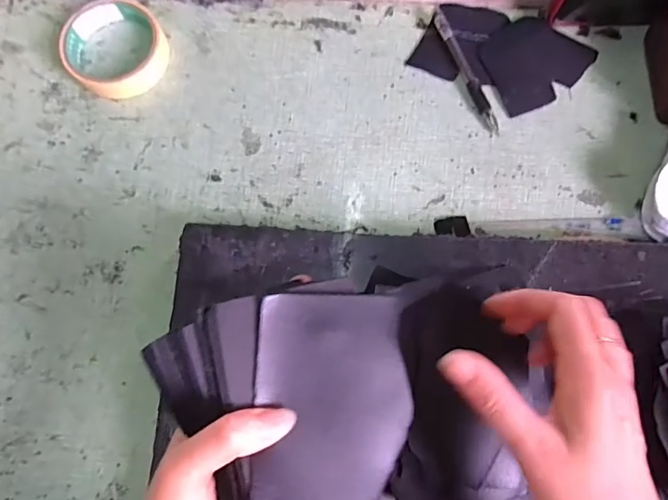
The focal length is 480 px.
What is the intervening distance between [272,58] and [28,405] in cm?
35.7

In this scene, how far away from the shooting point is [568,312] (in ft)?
0.785

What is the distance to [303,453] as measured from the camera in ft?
0.736

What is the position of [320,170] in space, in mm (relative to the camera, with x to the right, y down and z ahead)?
(-10, -68, 425)

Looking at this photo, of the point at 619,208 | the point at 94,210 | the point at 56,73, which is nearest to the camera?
the point at 619,208

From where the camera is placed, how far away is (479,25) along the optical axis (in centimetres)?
45.0

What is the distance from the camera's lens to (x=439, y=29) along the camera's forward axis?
0.443 m

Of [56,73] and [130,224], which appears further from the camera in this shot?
[56,73]

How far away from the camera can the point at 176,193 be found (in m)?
0.431

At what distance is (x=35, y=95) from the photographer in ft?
1.549

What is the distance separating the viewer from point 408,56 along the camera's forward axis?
1.476ft

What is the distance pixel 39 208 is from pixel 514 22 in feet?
1.490

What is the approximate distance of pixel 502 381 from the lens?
21.8cm

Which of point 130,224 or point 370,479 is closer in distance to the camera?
point 370,479

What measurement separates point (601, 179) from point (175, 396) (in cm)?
37.0

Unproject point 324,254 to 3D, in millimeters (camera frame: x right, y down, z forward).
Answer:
(-6, 5, 374)

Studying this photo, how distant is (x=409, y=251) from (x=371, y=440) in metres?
0.171

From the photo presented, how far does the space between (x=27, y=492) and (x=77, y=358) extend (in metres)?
0.104

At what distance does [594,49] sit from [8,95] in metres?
0.535

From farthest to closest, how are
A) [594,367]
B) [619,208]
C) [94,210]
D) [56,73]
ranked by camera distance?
[56,73], [94,210], [619,208], [594,367]

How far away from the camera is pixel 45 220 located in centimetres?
43.5

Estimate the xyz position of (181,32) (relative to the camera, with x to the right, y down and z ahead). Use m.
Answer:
(-0.140, -0.201, 0.480)

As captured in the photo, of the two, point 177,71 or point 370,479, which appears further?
point 177,71
